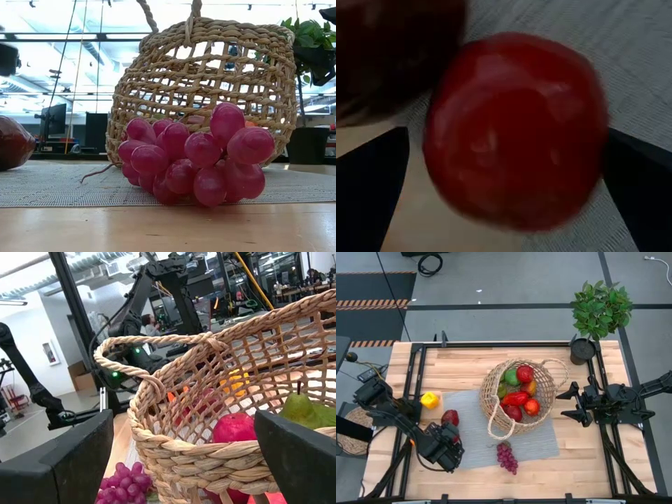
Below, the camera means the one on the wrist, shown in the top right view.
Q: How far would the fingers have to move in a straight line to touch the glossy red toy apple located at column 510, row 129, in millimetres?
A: Something like 26 millimetres.
